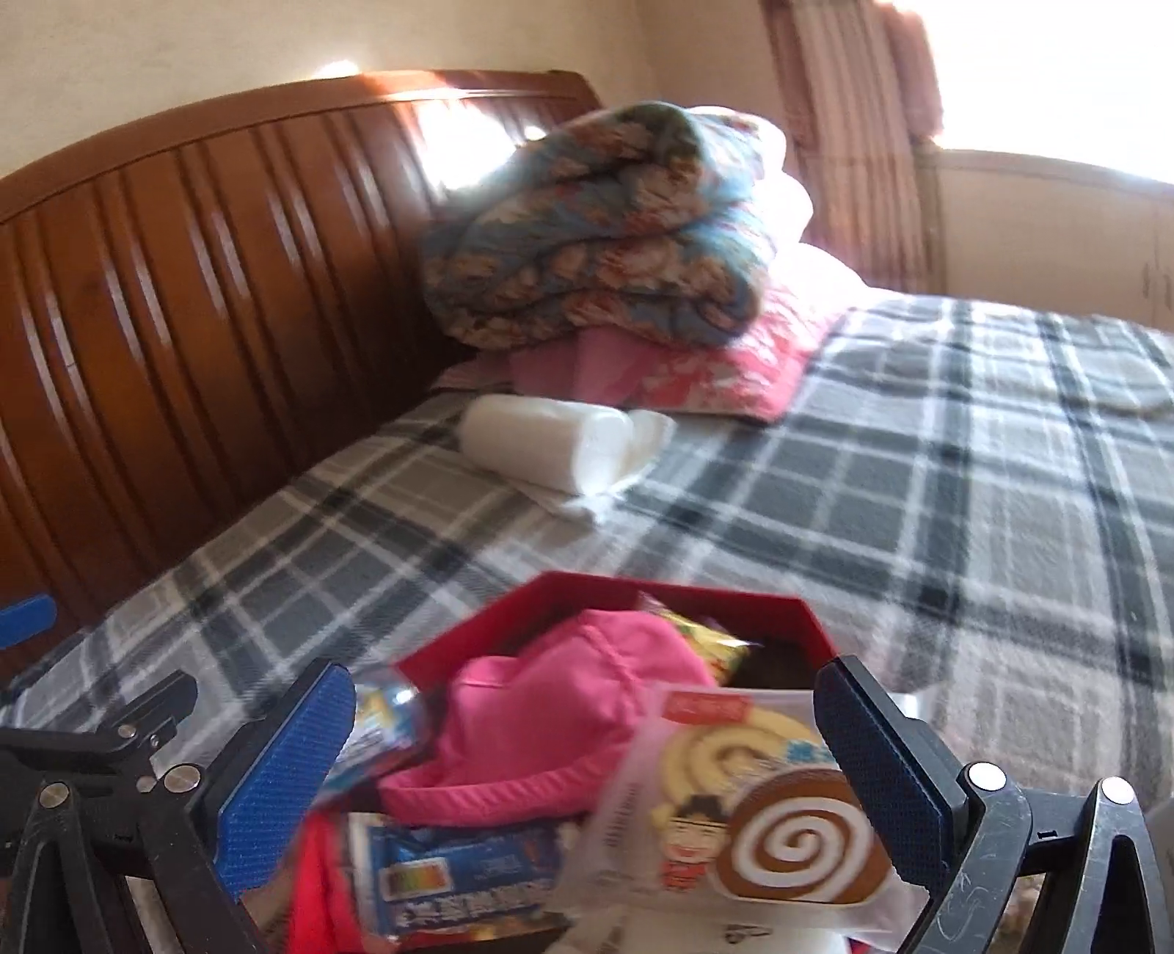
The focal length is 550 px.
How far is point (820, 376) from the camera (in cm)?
57.4
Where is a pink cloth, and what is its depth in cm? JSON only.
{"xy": [558, 720], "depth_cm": 21.2}
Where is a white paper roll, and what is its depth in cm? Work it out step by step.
Pixel: (551, 448)
Endpoints: (538, 483), (550, 399)
Span in the image = √((550 - 538)² + (483 - 399)²) = 85 px
True span ≈ 7.2 cm
Depth = focal length × true span / span in the image = 550 × 7.2 / 85 = 46.6 cm
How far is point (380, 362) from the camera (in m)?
0.699
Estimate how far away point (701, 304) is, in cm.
53.3
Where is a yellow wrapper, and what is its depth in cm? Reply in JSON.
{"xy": [705, 639], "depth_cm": 24.4}
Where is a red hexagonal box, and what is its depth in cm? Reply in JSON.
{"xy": [793, 613], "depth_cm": 26.5}
